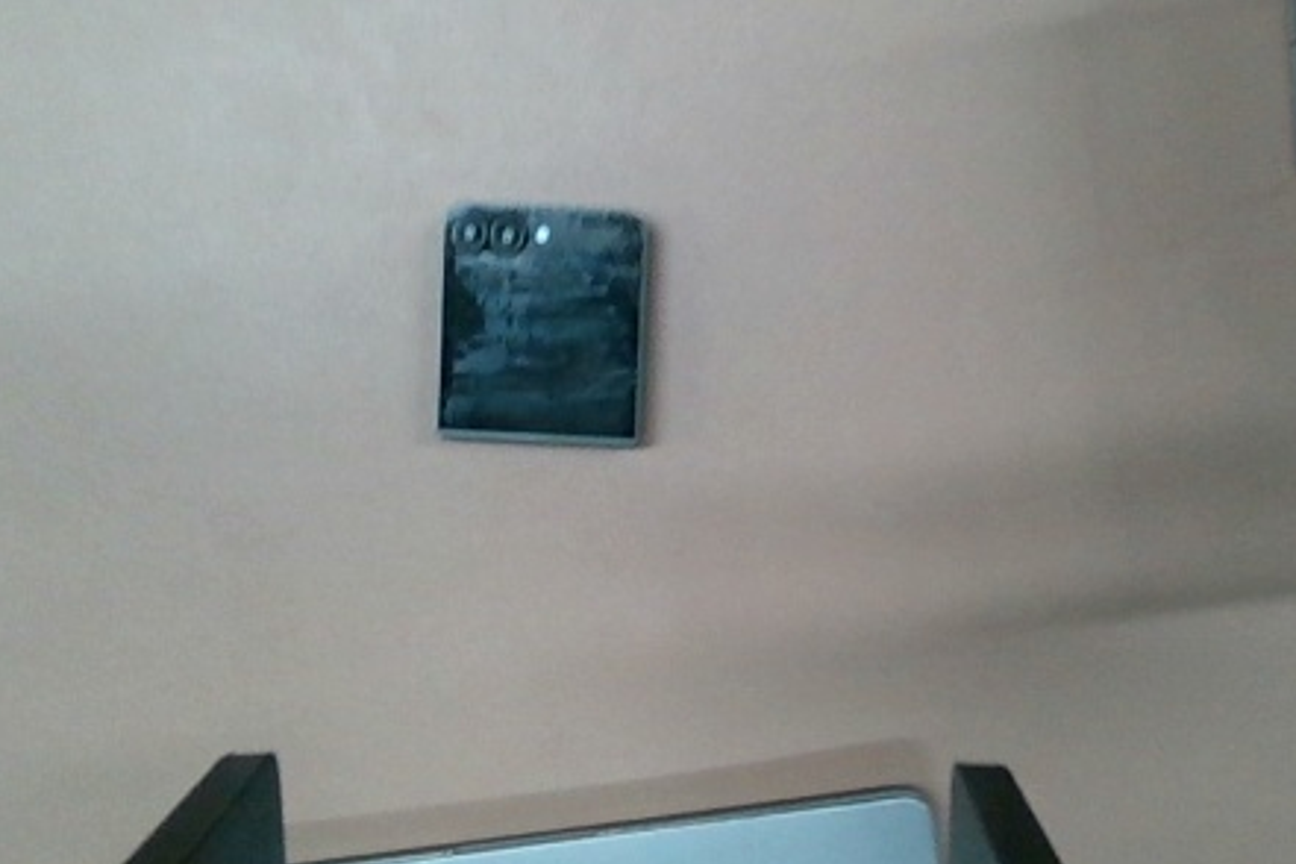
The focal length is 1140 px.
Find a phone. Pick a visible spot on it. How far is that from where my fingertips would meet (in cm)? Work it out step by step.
Where the fingertips would meet: pixel (626, 791), depth ≈ 16.4 cm
Phone: pixel (548, 283), depth ≈ 39.9 cm
Ahead = object depth - fingertip depth = 39.9 - 16.4 = 23.5 cm
Right of the fingertips ≈ -4.3 cm
Down from the fingertips ≈ -9.3 cm
Total distance = sqrt(ahead^2 + right^2 + down^2) = sqrt(23.5^2 + (-4.3)^2 + (-9.3)^2) = 25.6 cm
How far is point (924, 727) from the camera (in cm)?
42.5
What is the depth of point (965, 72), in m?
0.400
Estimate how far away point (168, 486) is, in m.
0.422
